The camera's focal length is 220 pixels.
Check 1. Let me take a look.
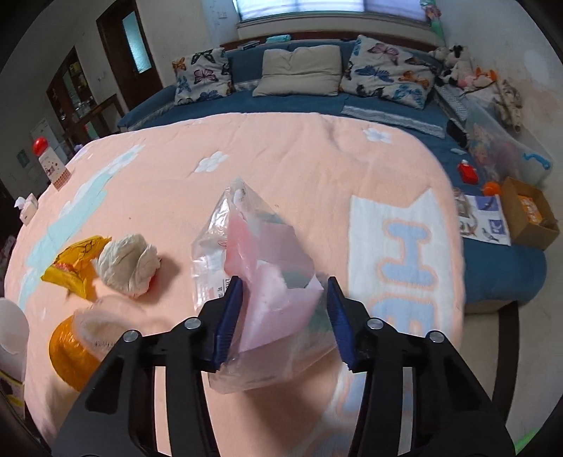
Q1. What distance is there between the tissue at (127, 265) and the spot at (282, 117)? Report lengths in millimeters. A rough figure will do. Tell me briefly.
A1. Close to 288 mm.

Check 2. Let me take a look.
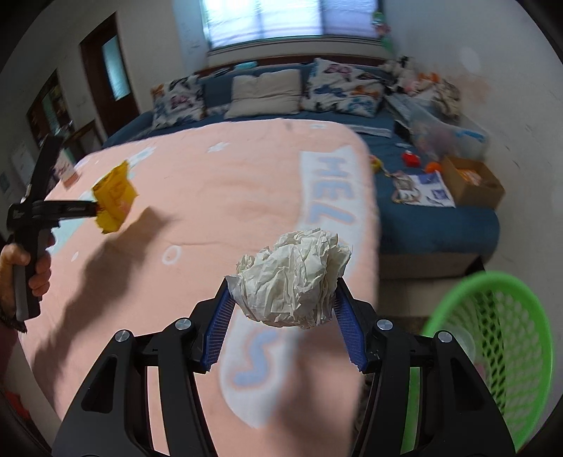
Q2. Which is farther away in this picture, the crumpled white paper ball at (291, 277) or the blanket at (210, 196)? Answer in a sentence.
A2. The blanket is further.

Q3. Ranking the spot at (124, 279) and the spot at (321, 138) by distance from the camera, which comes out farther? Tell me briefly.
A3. The spot at (321, 138), by depth.

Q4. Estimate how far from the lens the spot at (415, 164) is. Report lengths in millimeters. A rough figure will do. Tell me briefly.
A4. Close to 810 mm.

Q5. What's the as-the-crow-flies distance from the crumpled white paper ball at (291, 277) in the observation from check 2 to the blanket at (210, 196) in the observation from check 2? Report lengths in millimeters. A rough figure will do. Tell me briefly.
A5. Approximately 242 mm.

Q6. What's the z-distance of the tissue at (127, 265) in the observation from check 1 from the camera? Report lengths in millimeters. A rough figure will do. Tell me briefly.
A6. Around 131 mm.

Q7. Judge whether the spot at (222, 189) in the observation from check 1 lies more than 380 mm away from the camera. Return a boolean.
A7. False

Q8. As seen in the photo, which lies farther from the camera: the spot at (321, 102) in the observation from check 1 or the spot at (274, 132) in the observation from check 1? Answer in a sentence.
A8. That would be the spot at (321, 102) in the observation from check 1.

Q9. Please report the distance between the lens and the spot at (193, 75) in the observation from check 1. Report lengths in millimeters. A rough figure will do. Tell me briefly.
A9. Estimated at 1332 mm.

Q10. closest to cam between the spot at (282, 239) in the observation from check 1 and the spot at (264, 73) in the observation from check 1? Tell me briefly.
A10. The spot at (282, 239) in the observation from check 1.

